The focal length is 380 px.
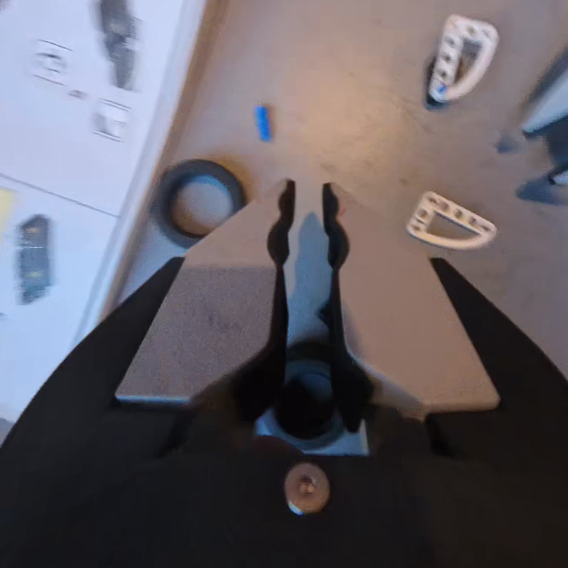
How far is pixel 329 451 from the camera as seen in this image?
0.686 ft

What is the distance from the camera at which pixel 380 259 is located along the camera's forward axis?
94 mm

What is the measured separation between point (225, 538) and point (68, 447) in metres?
0.029

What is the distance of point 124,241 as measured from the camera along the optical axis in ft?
0.590

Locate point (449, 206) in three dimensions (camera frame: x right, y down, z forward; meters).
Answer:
(0.084, -0.041, 0.183)

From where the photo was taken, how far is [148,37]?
0.153 metres

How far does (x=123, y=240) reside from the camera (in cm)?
17.9

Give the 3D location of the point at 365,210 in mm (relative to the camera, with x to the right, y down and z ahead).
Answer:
(25, -23, 110)

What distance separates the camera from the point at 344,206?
112mm

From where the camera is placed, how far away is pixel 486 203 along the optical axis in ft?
0.606

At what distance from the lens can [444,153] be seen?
7.12 inches

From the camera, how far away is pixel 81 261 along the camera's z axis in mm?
182

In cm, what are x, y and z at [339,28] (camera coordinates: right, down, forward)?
(2.8, -13.0, 17.1)
